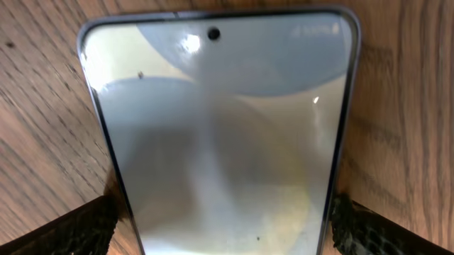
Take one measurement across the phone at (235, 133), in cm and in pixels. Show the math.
Real size ~ 7.5 cm
Edges: (106, 139), (343, 129)
Size in pixels = sqrt((343 - 106)**2 + (139 - 129)**2) = 237 px
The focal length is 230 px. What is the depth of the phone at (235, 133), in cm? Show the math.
Distance from the camera = focal length * real size / size in pixels = 230 * 7.5 / 237 = 7.3 cm
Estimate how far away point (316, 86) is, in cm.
6.5
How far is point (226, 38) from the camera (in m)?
0.06
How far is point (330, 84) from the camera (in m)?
0.06
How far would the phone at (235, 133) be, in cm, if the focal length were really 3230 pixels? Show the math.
Distance from the camera = focal length * real size / size in pixels = 3230 * 7.5 / 237 = 102.2 cm
